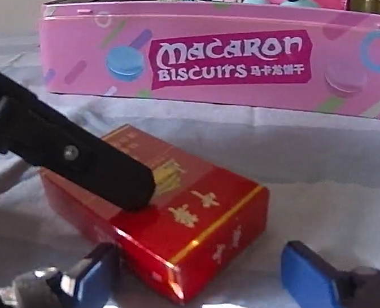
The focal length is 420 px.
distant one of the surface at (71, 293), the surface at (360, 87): the surface at (360, 87)
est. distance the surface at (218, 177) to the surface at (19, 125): 0.07 m
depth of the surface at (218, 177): 0.15 m
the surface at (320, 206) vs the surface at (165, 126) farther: the surface at (165, 126)
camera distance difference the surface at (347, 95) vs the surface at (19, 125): 0.16 m
